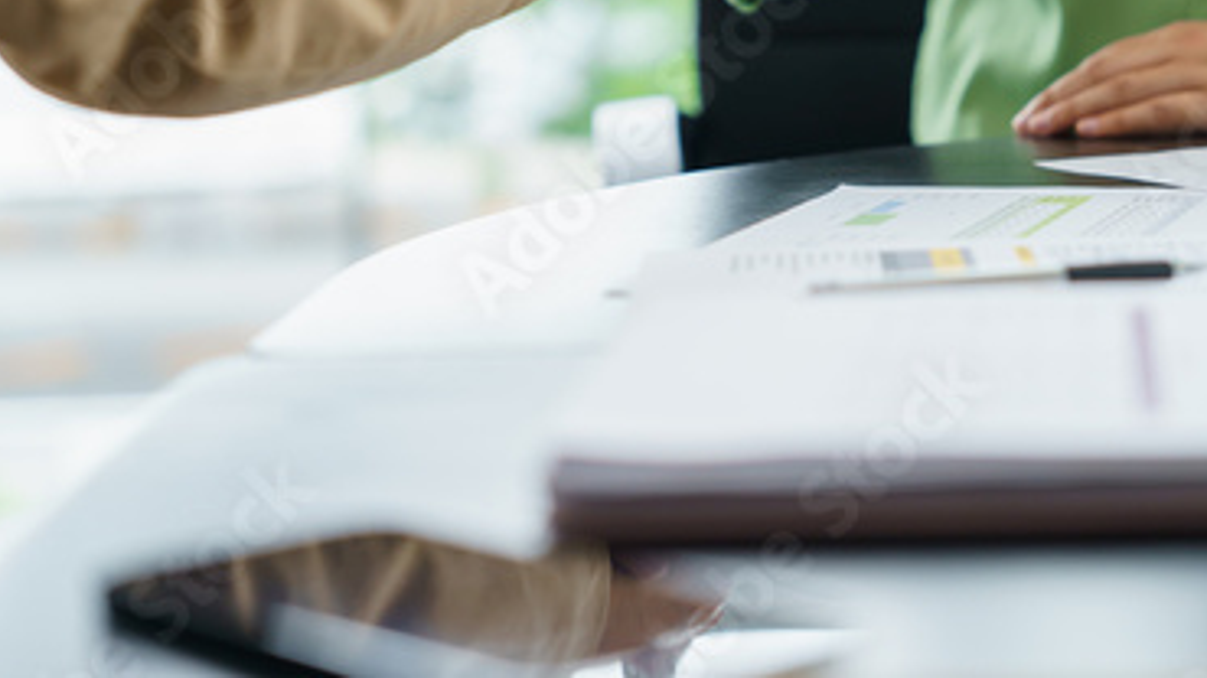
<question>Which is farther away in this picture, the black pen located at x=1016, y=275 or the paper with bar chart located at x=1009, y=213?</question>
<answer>Between the black pen located at x=1016, y=275 and the paper with bar chart located at x=1009, y=213, the object deeper in the scene is the paper with bar chart.</answer>
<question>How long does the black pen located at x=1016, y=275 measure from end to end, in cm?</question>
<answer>Physically, the black pen located at x=1016, y=275 is about 14 cm in length.</answer>
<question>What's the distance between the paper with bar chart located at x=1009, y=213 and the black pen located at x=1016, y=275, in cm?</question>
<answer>From the paper with bar chart located at x=1009, y=213 to the black pen located at x=1016, y=275 it is 14 cm.</answer>
